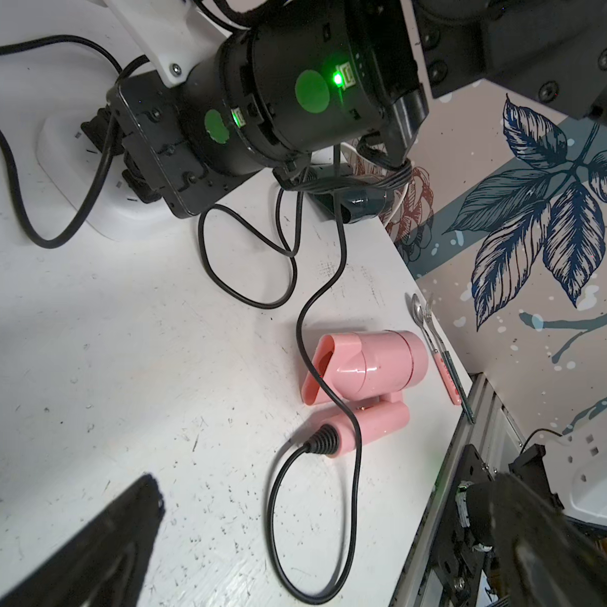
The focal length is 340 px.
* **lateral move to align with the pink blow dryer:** Right by 1.7 in.
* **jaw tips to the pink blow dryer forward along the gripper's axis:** 8.1 in.
